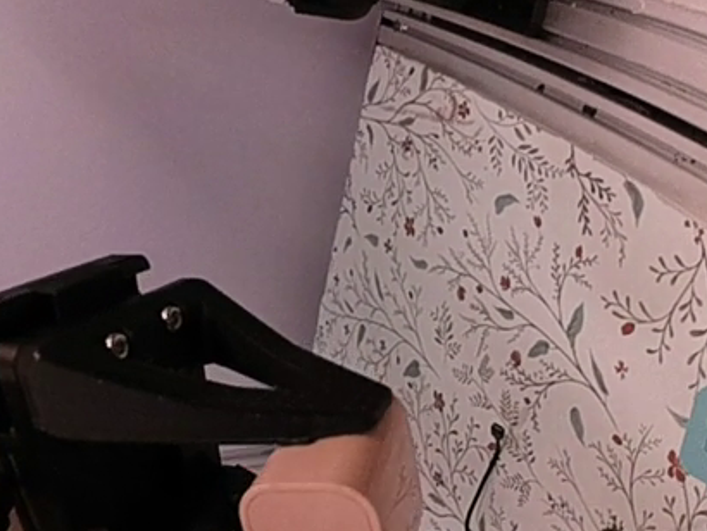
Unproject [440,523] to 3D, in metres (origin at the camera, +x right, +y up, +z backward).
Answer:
(0.081, -0.240, -0.509)

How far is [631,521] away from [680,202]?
195mm

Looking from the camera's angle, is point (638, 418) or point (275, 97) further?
point (275, 97)

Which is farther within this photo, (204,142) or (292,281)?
(292,281)

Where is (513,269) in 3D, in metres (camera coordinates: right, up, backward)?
(0.117, -0.003, -0.420)

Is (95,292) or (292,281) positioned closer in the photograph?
(95,292)

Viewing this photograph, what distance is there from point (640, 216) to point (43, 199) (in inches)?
23.43

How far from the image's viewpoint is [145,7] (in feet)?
1.795

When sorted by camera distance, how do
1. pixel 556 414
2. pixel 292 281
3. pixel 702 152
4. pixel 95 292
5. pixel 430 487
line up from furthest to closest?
pixel 292 281, pixel 430 487, pixel 556 414, pixel 702 152, pixel 95 292

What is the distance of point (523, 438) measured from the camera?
1.345 ft

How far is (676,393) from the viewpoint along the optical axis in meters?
0.290

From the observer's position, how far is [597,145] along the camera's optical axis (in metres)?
0.344

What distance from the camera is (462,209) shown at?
18.51 inches

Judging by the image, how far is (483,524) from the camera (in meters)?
0.451

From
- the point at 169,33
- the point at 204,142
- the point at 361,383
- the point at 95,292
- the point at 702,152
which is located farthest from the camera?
the point at 204,142

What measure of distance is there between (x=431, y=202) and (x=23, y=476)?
1.407ft

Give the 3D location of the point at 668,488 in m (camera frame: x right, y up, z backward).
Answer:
(0.183, -0.129, -0.292)

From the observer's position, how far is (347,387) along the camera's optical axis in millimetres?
124

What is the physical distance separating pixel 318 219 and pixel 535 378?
1.381 ft

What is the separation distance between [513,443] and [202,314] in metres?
0.335

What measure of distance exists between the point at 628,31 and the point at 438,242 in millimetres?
250

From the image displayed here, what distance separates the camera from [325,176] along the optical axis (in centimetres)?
72.7

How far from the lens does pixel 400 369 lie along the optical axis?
573mm
